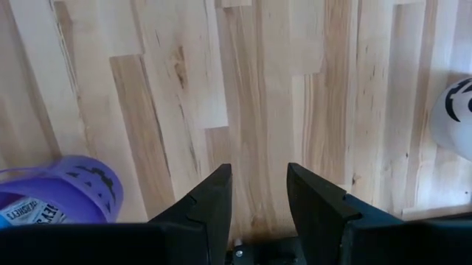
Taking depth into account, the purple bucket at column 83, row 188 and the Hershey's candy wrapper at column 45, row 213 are 7.5 cm apart.
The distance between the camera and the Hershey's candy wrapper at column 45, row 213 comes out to 27.0 cm.
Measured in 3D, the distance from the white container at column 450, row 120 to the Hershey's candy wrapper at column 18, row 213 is 53.8 cm.
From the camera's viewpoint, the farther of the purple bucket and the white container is the white container.
